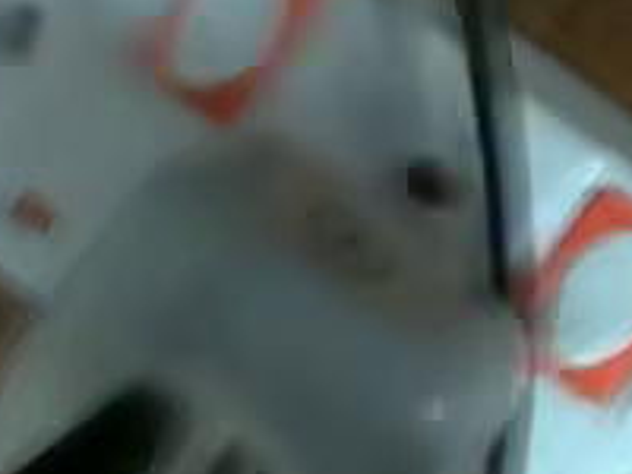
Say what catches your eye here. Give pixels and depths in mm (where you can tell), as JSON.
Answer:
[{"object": "thin black cable", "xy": [466, 23]}, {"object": "white plug block", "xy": [267, 355], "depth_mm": 100}, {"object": "red switch", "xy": [601, 295], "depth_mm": 117}]

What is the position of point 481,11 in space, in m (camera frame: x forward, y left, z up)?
(0.124, -0.021, 0.028)

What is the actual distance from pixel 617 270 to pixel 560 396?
0.057 feet

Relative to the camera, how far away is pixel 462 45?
0.381 ft

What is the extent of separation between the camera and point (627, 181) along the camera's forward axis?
11.4 centimetres

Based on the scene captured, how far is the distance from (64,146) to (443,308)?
2.49 inches

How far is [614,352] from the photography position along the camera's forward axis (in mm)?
118

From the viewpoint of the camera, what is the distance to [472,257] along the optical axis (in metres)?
0.119

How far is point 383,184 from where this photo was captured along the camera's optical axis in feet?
0.398

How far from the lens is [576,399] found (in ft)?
0.398

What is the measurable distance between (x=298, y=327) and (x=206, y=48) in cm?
4.5

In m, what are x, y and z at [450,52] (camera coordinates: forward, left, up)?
(0.116, -0.016, 0.021)

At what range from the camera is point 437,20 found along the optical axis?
117 mm

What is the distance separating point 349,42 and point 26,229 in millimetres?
58

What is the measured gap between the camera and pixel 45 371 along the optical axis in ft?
0.367
